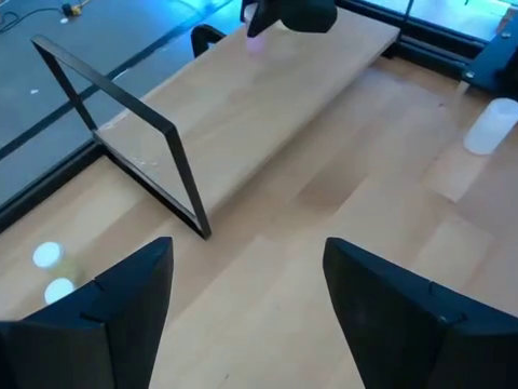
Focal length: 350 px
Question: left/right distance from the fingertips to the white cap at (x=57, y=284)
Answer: Left: 157 millimeters

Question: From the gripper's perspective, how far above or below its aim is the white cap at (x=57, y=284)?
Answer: Down: 130 millimeters

